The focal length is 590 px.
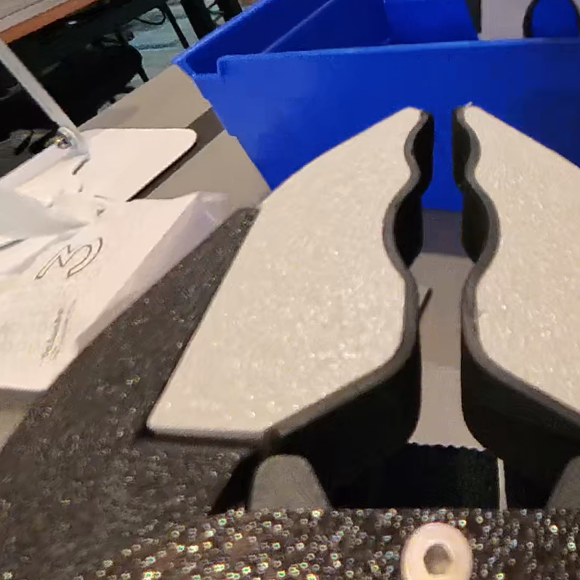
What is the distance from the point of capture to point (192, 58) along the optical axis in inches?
12.49

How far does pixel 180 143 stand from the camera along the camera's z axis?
48.3 cm

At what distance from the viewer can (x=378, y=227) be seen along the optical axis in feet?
0.297

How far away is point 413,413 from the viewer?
8.1 centimetres

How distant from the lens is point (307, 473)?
6.5 cm

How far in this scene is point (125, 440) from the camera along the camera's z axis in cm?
7.3

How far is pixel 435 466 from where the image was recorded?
0.687ft

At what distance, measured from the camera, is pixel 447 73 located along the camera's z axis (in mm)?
220
